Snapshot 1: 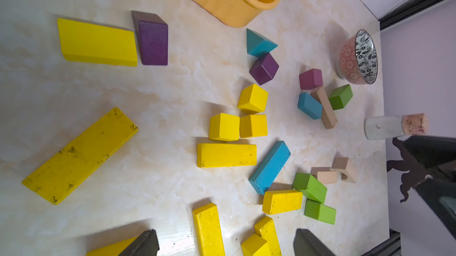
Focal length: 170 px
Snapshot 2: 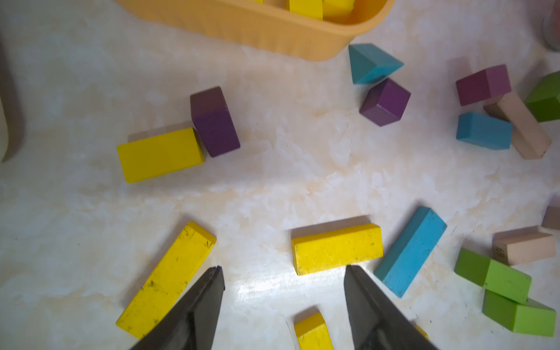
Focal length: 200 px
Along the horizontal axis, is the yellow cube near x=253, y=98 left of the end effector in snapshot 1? no
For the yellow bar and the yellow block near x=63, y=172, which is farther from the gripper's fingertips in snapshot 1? the yellow block
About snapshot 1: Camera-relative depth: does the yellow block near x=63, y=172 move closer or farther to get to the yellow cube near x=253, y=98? farther
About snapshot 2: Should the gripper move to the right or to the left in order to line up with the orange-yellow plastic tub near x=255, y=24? left
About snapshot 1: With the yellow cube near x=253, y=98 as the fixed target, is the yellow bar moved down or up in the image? up
